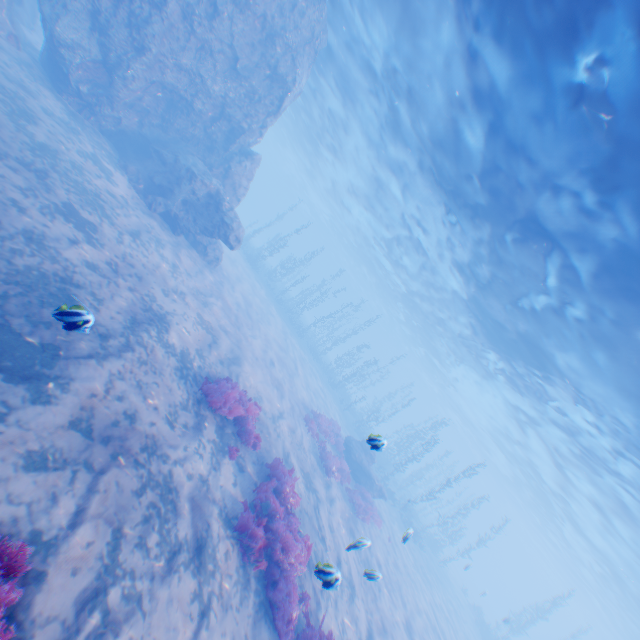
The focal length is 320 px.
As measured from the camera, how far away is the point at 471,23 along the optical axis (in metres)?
9.58

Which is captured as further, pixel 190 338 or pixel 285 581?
pixel 190 338

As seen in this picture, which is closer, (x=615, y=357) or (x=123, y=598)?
(x=123, y=598)

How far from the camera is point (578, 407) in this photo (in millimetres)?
17016

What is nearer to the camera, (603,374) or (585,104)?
(585,104)

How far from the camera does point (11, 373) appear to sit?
508 centimetres

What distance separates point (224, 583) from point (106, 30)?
18492 mm

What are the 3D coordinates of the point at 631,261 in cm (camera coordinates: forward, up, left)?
(941, 172, -916)

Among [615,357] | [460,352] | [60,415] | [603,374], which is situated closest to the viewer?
[60,415]

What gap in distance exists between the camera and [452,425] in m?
68.7

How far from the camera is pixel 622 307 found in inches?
420

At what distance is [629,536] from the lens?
20.7 meters

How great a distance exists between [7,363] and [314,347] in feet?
112

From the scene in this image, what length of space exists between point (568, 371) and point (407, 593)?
44.9ft

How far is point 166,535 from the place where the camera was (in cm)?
559

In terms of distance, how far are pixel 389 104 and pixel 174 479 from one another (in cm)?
1850

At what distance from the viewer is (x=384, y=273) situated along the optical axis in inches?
1617

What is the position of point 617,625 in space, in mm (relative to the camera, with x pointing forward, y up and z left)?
(38562, -36815, -35851)

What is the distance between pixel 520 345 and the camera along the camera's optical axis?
1884 cm

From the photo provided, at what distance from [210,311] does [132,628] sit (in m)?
11.1

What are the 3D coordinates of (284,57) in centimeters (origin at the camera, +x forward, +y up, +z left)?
(1639, 1345, 182)

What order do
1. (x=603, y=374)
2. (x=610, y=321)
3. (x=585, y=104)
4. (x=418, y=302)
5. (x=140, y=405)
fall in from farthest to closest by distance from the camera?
(x=418, y=302), (x=603, y=374), (x=610, y=321), (x=585, y=104), (x=140, y=405)

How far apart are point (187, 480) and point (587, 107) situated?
13.0m
